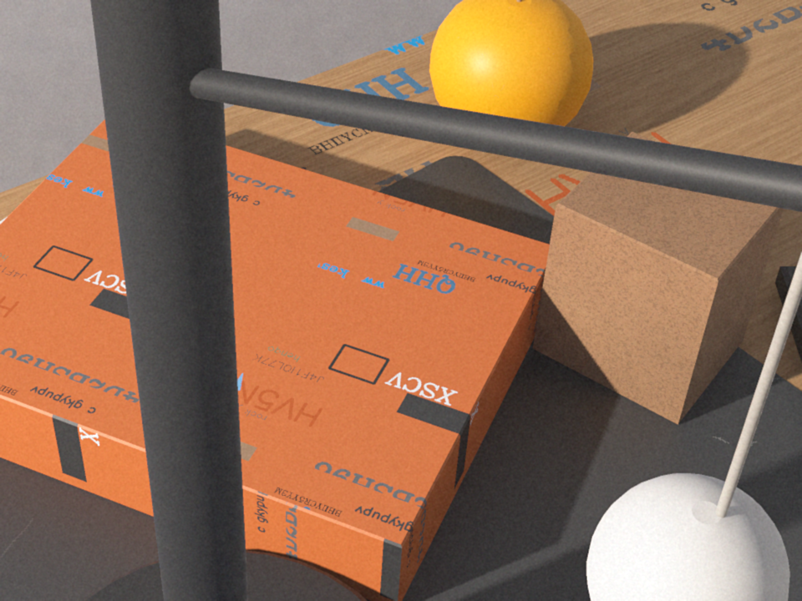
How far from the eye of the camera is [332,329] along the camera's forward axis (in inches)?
21.42

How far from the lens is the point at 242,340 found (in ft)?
1.762

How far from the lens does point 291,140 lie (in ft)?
2.278

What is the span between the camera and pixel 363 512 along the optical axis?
480 millimetres

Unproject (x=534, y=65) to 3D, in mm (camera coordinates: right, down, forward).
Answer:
(62, -109, 647)

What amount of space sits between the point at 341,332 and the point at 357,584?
101 millimetres

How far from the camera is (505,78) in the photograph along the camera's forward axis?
2.127ft

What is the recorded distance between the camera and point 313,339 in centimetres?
53.9

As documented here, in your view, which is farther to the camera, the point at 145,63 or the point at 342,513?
the point at 342,513

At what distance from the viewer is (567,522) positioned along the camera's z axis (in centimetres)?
53.0

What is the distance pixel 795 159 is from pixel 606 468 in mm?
237

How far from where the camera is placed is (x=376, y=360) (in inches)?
20.99

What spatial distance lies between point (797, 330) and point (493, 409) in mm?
145

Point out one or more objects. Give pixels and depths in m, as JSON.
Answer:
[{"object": "box", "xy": [651, 286], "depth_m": 0.534}]

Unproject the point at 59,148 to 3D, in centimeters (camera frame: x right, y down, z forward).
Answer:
(-23.7, -10.6, 96.7)

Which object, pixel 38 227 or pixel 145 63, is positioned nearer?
pixel 145 63

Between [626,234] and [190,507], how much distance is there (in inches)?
9.29

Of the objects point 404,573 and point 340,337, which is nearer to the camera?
point 404,573
